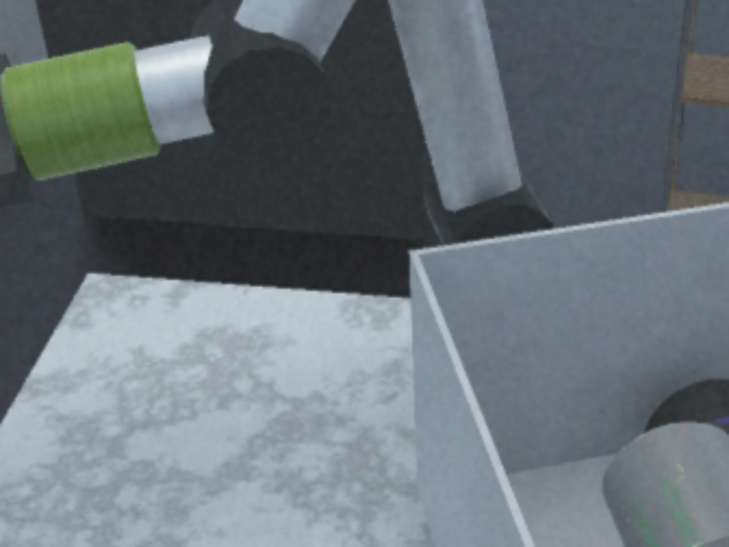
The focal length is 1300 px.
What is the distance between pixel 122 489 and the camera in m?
0.987

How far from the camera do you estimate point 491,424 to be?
93.9cm

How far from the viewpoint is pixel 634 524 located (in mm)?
737

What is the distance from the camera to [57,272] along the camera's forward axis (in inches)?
92.04

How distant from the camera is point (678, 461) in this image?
0.738 meters

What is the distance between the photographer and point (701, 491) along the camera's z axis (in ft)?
2.359

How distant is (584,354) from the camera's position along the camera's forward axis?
0.917 m

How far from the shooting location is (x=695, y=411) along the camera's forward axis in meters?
0.898

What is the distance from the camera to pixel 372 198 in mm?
2327
